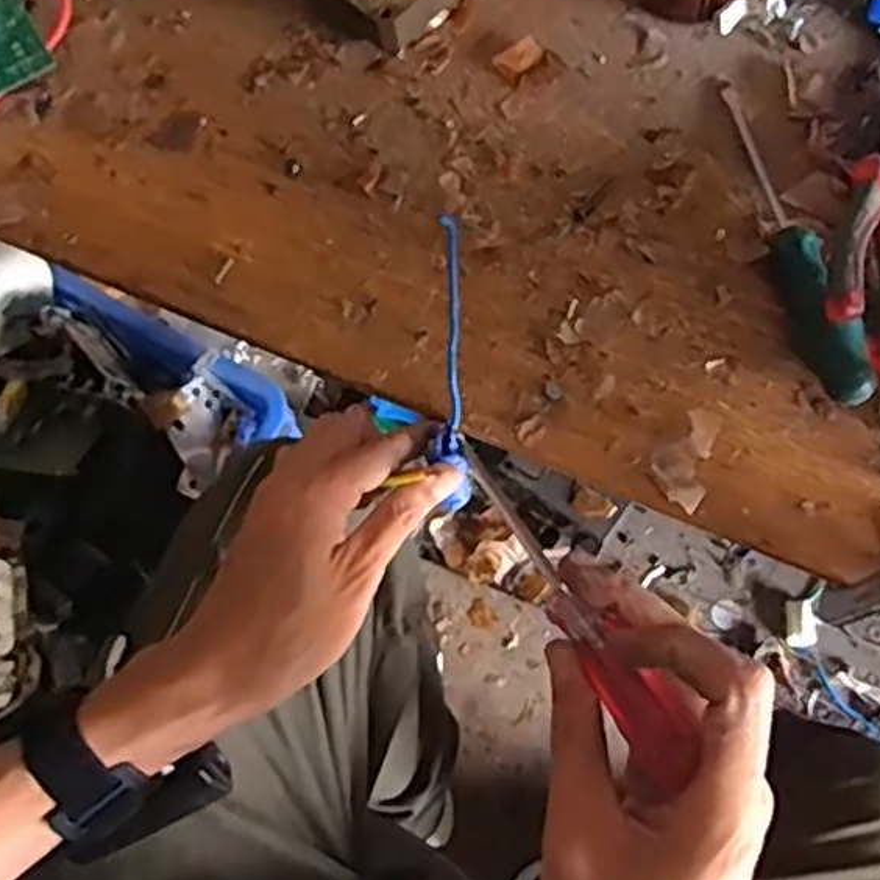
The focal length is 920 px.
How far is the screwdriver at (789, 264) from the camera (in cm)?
43.4
